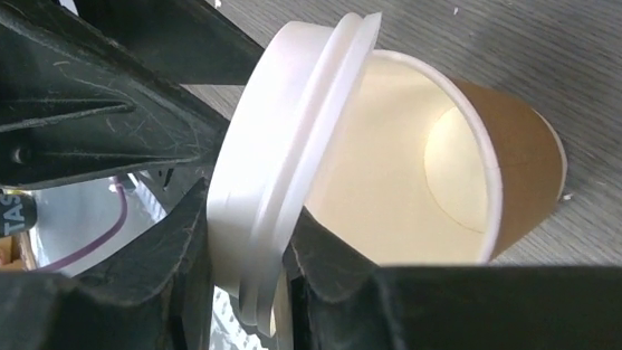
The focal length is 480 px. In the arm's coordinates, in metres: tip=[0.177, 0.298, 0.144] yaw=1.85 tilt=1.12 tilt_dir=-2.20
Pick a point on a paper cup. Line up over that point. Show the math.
Paper cup: pixel (440, 180)
Where the gripper would land: (368, 170)
Offset right in the image ~ 0.007 m
Offset up in the image ~ -0.007 m
Image right, in the arm's axes = (cos(yaw), sin(yaw)) = (cos(1.85), sin(1.85)) = (-0.276, 0.961)
Image up, in the arm's axes = (-sin(yaw), cos(yaw)) = (-0.961, -0.276)
Move = offset right * image right + offset up * image up = 0.007 * (-0.276, 0.961) + (-0.007) * (-0.961, -0.276) = (0.005, 0.009) m
Goal = tip + move = (0.177, 0.298) + (0.005, 0.009) = (0.182, 0.307) m
Length of the move = sqrt(0.005**2 + 0.009**2) = 0.010 m
Lined up to begin with (within 0.02 m)? 0.010 < 0.02, so yes
